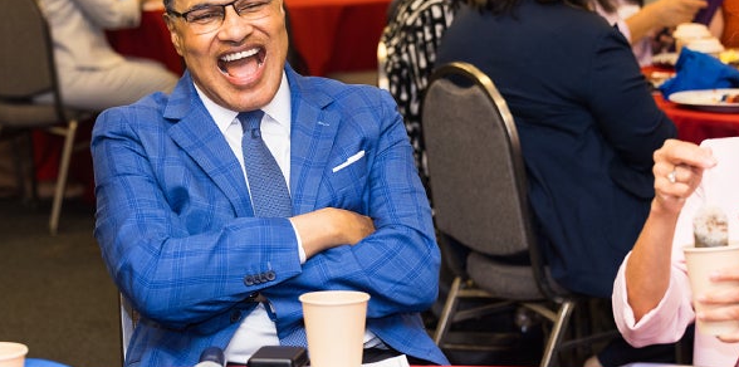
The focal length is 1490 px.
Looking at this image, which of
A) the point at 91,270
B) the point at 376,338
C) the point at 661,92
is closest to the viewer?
the point at 376,338

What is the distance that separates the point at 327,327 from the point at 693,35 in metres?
3.36

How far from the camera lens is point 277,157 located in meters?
2.75

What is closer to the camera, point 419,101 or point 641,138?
point 641,138

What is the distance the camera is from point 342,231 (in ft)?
8.43

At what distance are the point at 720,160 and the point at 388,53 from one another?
2429 millimetres

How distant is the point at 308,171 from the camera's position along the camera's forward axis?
2690 mm

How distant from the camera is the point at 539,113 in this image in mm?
3963

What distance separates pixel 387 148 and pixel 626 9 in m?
3.24

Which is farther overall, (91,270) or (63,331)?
(91,270)

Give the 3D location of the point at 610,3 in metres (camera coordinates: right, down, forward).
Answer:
(0.75, -0.56, 4.74)

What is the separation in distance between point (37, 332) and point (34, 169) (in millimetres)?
2347

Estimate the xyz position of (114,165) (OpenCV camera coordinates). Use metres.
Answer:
(-0.45, -0.03, 2.63)

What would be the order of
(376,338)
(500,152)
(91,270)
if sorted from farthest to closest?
1. (91,270)
2. (500,152)
3. (376,338)

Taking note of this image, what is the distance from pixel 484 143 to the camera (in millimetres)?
3717

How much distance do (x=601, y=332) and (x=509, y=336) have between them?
468 millimetres

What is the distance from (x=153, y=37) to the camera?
6.97 m

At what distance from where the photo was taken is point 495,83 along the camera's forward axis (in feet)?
13.3

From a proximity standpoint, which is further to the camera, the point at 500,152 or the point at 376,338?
the point at 500,152

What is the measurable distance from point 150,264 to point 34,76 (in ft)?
14.0

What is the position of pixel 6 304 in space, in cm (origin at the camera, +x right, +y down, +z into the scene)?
(-136, 45, 553)

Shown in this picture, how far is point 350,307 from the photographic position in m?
2.01

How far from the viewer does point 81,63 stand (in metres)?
6.58
